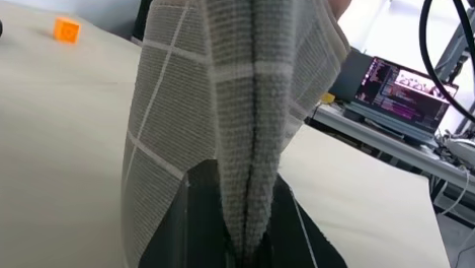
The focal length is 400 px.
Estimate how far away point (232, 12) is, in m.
0.063
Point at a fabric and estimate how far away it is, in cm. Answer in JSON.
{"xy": [242, 55], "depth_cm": 6.3}
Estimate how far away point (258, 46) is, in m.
0.062
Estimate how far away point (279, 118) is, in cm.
6.3
